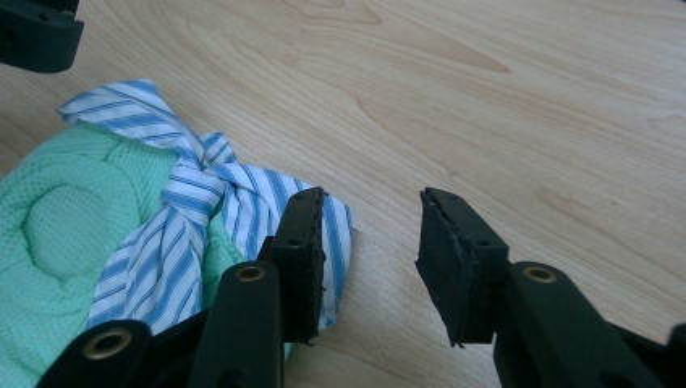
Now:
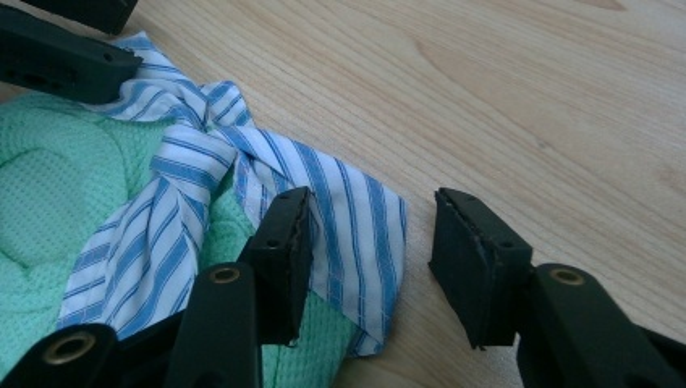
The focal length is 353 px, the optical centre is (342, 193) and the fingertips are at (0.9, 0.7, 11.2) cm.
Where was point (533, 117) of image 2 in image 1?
[444, 153]
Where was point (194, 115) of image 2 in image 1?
[195, 156]
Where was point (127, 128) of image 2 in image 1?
[135, 166]
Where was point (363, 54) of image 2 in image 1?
[317, 110]
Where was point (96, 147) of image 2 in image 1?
[112, 183]
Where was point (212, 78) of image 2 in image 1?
[203, 132]
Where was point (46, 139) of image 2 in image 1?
[70, 177]
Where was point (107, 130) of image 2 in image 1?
[119, 167]
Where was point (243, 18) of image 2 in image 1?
[225, 85]
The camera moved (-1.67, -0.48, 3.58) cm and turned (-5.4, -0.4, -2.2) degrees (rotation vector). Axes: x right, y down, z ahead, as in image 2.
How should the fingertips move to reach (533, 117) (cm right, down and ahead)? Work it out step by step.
Match in image 1: (444, 153)
Lens distortion: small
Corrected for the turn = (444, 153) rotated by (5.4, 0.4, 2.2) degrees = (450, 123)
Parallax in x = 450 - 533 = -83 px
Pixels from centre = 450 - 342 = 108 px
Depth = (focal length * move right - pixels from centre * move ahead) / parallax = (353 * (-1.67) - 108 * 3.58) / (-83) = (-589.51 - 386.64) / (-83) = -976.15 / (-83) = 11.8 cm
Right of the camera = (x - centre x) * depth / focal length = (533 - 342) * 11.8 / 353 = 6.4 cm
Down from the camera = (y - centre y) * depth / focal length = (117 - 193) * 11.8 / 353 = -2.5 cm
Offset = (right, down, depth) - fingertips = (6.4, -2.5, 11.8) - (0.9, 0.7, 11.2) = (5.5, -3.2, 0.6) cm
Between the fingers? no
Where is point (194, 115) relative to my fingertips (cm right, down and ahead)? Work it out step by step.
Match in image 1: (195, 156)
Lens distortion: small
Corrected for the turn = (195, 156) rotated by (5.4, 0.4, 2.2) degrees = (198, 116)
Parallax in x = 198 - 194 = 4 px, too small to triangulate
Depth by eye: about 12.0 cm
Right of the camera = (x - centre x) * depth / focal length = (194 - 342) * 12.0 / 353 = -5.0 cm
Down from the camera = (y - centre y) * depth / focal length = (115 - 193) * 12.0 / 353 = -2.7 cm
Offset = (right, down, depth) - fingertips = (-5.0, -2.7, 12.0) - (0.9, 0.7, 11.2) = (-5.9, -3.4, 0.8) cm
Between the fingers? no
